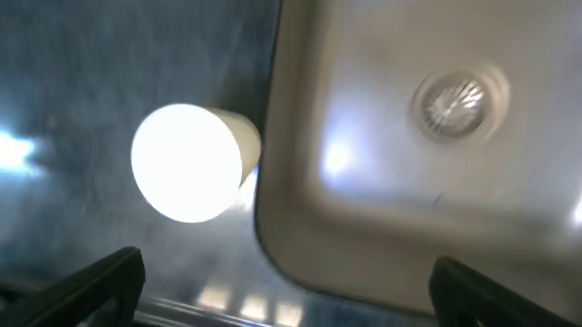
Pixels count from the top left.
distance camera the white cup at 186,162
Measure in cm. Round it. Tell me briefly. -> The depth is 19 cm.
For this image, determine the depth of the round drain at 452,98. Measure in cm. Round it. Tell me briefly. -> Its depth is about 24 cm.
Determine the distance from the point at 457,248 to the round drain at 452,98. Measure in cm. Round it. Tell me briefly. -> approx 13 cm
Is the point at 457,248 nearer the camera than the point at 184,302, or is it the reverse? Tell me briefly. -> It's the point at 457,248.
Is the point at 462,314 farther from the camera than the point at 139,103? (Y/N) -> N
